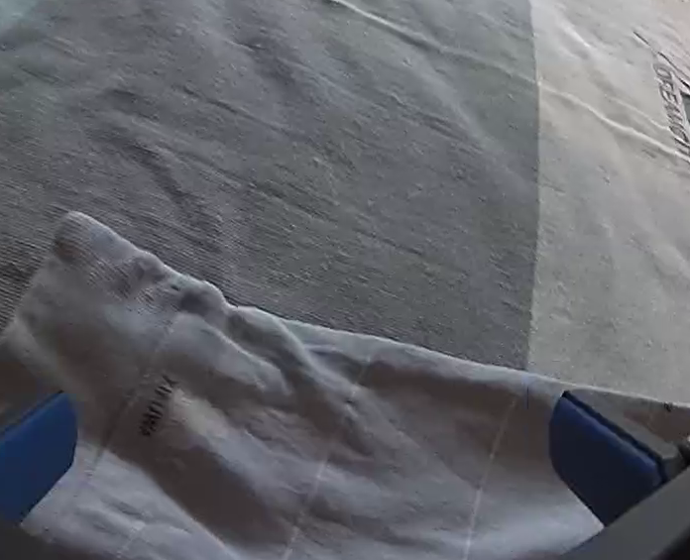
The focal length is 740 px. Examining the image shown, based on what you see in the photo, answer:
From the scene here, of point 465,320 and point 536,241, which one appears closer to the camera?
point 465,320

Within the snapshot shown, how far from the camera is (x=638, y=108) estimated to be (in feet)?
1.30

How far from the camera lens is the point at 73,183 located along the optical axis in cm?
24.1

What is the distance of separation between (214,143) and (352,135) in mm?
59

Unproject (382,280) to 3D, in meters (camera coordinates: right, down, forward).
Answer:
(0.013, 0.000, 0.261)

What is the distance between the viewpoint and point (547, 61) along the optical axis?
38.5 centimetres

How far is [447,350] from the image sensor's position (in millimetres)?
255

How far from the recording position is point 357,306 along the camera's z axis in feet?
0.83

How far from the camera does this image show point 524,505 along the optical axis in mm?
224

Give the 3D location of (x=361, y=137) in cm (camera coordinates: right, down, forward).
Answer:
(0.7, -5.8, 29.9)

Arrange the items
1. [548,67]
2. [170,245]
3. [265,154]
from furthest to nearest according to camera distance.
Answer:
[548,67] → [265,154] → [170,245]

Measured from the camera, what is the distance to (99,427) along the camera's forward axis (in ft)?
0.60

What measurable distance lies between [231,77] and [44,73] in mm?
78

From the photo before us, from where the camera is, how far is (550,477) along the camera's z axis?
23.3 centimetres

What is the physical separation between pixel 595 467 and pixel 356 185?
18.1 cm

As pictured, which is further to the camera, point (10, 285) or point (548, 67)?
point (548, 67)

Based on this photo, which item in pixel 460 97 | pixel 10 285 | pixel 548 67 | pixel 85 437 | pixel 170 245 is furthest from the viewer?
pixel 548 67

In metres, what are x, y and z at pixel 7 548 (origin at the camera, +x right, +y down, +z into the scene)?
(-0.036, 0.030, 0.071)

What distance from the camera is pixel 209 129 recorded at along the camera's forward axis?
0.902 ft

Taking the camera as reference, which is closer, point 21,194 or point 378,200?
point 21,194

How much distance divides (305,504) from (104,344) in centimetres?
7.1

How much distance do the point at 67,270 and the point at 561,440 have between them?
13.7cm

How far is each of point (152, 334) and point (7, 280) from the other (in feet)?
0.19
